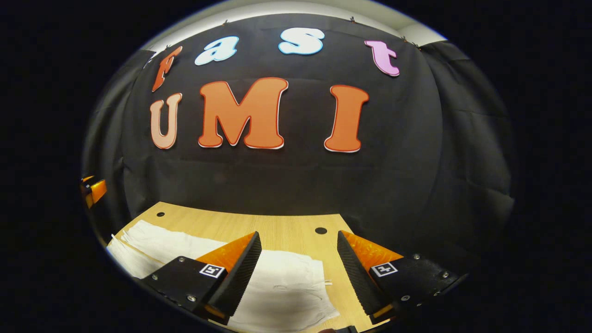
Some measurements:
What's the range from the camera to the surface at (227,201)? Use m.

Its depth is about 0.601 meters.

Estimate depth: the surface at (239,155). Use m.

Its depth is about 0.516 meters.

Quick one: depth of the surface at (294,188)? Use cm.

Its depth is about 59.1 centimeters.

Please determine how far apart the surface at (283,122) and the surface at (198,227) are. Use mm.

The distance is about 613 millimeters.

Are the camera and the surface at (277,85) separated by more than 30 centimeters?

yes

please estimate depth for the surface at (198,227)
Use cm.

Approximately 50.0 centimeters.

